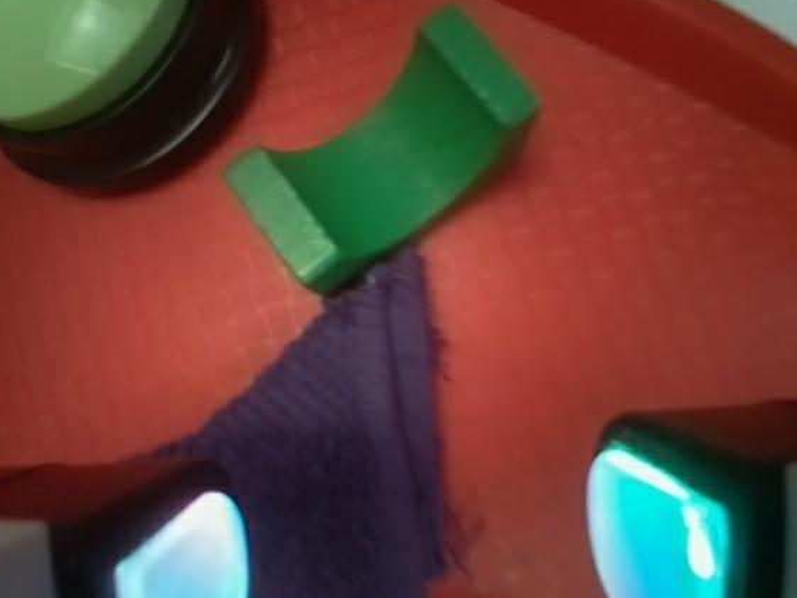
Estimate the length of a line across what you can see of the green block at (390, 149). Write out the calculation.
Physical size: about 6.0 cm
Edges: (268, 240), (509, 62)
Size in the image = sqrt((509 - 268)^2 + (240 - 62)^2) = 300 px
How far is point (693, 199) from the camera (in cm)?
11.7
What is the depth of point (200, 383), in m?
0.122
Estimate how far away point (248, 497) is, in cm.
10.5
